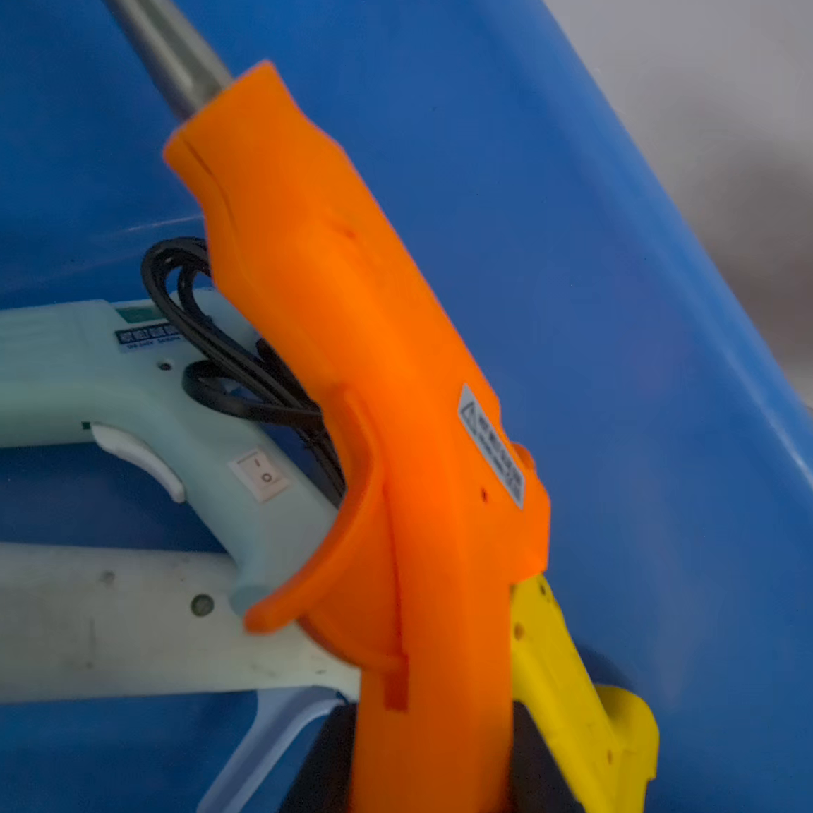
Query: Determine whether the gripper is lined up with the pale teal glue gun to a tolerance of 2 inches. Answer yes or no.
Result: No
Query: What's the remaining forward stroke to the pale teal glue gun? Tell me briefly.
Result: 2.2 inches in the pointing direction.
